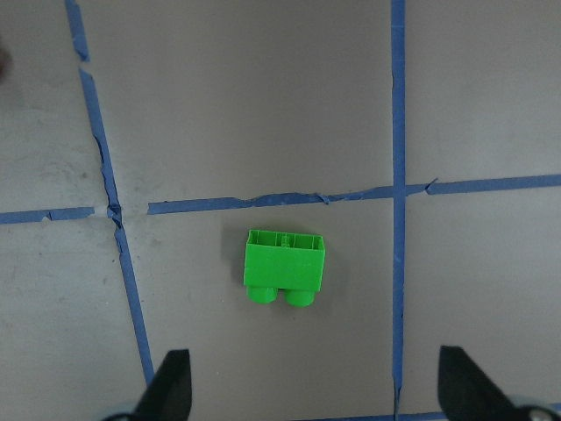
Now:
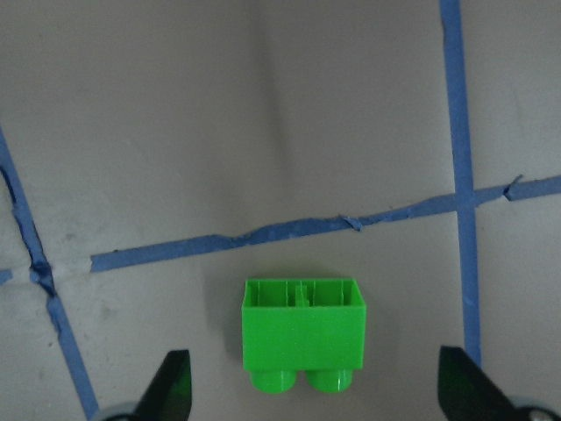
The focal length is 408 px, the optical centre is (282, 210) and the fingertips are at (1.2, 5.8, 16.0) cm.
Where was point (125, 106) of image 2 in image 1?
[182, 107]
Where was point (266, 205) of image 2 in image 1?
[267, 181]
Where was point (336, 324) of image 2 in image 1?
[305, 260]
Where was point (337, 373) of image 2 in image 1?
[304, 293]
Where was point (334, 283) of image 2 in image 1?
[308, 237]
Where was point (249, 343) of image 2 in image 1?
[248, 266]
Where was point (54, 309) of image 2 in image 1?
[119, 236]
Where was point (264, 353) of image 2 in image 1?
[257, 275]
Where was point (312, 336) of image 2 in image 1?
[289, 266]
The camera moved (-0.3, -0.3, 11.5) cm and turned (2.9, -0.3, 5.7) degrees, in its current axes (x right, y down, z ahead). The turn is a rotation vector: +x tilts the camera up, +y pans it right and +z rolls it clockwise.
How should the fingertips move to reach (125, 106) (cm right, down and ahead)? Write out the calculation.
In image 1: (182, 107)
Lens distortion: small
With the camera's turn undone = (182, 107) rotated by (-2.9, 0.3, -5.7) degrees = (177, 139)
Shift in x = 177 − 125 = 52 px
Pixels from centre = 177 − 282 = -105 px
Depth = (focal length × move right − pixels from centre × move ahead) ÷ shift = (408 × (-0.3) − (-105) × 11.5) ÷ 52 = (-122.4 − (-1207.5)) ÷ 52 = 1085.1 ÷ 52 = 20.9 cm
Right of the camera = (x − centre x) × depth ÷ focal length = (125 − 282) × 20.9 ÷ 408 = -8.0 cm
Down from the camera = (y − centre y) × depth ÷ focal length = (106 − 210) × 20.9 ÷ 408 = -5.3 cm
From the fingertips = (right, down, depth) − fingertips = (-8.0, -5.3, 20.9) − (1.2, 5.8, 16.0) = (-9.2, -11.1, 4.9) cm
Would the fingertips close on that exact spot? no
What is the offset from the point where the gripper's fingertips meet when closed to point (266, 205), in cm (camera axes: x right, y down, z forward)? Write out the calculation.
In image 1: (267, 181)
Lens distortion: small
With the camera's turn undone = (267, 181) rotated by (-2.9, 0.3, -5.7) degrees = (267, 203)
Shift in y = 203 − 205 = -2 px, too small to triangulate
Depth by eye ≈ 22.1 cm
Right of the camera = (x − centre x) × depth ÷ focal length = (266 − 282) × 22.1 ÷ 408 = -0.9 cm
Down from the camera = (y − centre y) × depth ÷ focal length = (205 − 210) × 22.1 ÷ 408 = -0.3 cm
From the fingertips = (right, down, depth) − fingertips = (-0.9, -0.3, 22.1) − (1.2, 5.8, 16.0) = (-2.1, -6.1, 6.1) cm
Would the fingertips close on that exact spot? no
